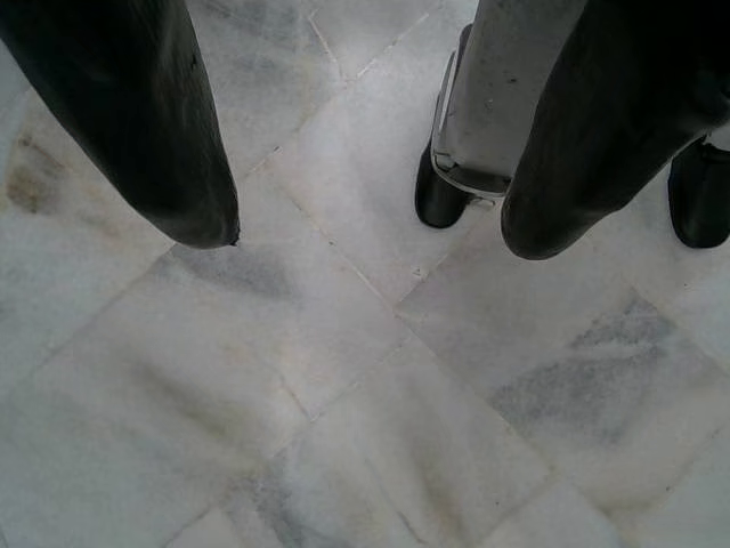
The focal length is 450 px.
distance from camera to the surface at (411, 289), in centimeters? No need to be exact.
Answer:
62 cm or so.
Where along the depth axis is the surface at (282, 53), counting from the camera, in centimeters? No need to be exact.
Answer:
Somewhere near 63 cm.
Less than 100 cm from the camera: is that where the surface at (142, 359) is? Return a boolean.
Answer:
true
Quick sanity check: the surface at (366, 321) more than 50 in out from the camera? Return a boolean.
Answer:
false
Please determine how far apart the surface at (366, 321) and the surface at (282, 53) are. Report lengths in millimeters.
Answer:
approx 392 mm
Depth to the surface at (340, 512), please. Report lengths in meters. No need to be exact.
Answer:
Maybe 0.64 m.
